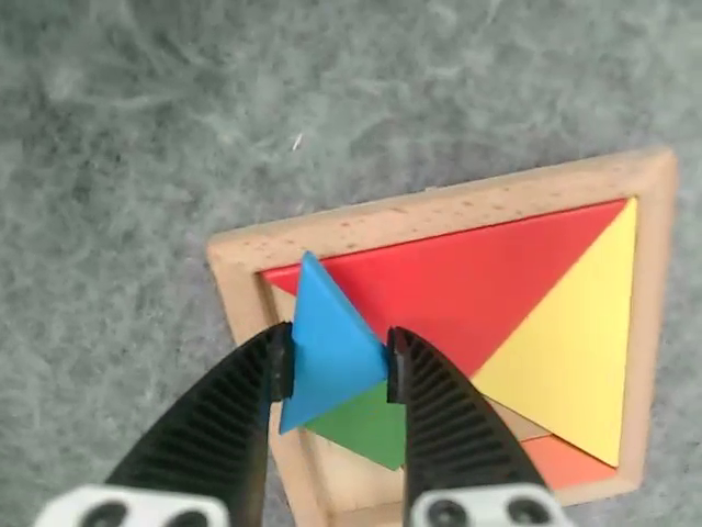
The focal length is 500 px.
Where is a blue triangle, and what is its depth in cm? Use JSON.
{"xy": [340, 356], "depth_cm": 12.4}
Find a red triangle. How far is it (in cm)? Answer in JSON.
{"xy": [464, 288], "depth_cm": 15.3}
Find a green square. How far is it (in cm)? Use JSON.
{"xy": [366, 425], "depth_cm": 16.1}
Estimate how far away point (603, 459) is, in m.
0.191
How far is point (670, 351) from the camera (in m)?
0.189
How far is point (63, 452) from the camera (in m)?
0.164
